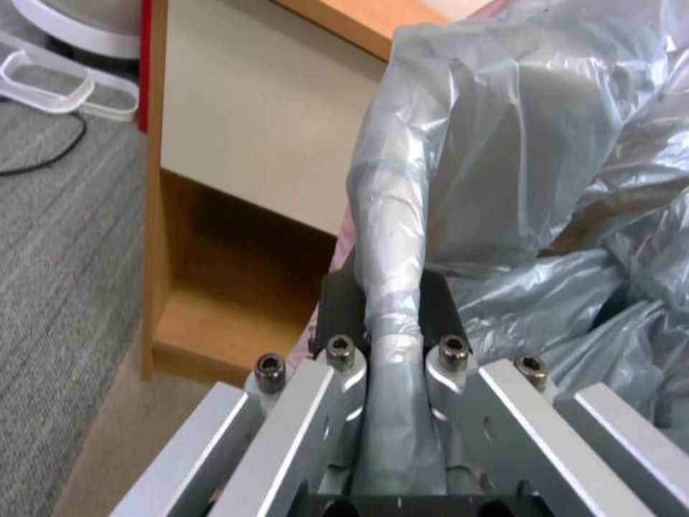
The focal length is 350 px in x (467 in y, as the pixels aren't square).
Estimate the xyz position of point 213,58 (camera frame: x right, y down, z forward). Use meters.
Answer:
(-0.108, -0.124, 0.290)

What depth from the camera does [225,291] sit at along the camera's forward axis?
21.86 inches

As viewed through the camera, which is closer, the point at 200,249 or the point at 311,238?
the point at 200,249

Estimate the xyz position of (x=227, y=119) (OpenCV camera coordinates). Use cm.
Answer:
(-10.6, -9.4, 31.7)

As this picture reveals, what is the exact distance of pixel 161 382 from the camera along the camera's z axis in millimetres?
500

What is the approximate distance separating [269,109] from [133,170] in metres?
0.570

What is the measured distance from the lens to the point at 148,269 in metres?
0.403

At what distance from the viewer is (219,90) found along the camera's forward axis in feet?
0.994

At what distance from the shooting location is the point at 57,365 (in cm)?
46.5

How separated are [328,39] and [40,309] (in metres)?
0.510

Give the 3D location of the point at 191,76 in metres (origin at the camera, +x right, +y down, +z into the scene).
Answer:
(-0.130, -0.116, 0.296)

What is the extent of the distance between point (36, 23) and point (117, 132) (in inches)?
10.35

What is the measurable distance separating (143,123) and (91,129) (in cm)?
10.3

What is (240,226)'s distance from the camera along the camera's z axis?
660mm

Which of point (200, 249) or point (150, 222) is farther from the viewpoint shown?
point (200, 249)

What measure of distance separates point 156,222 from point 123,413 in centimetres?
22.5

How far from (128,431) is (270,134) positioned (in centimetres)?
35.5

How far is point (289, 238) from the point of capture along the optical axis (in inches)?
27.52

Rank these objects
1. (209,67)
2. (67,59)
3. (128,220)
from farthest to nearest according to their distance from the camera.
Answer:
(67,59)
(128,220)
(209,67)

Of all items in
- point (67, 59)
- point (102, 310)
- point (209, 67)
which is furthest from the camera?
point (67, 59)

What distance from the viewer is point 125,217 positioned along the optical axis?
0.655 meters

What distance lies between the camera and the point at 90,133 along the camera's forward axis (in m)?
0.747

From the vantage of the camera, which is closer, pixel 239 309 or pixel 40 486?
pixel 40 486
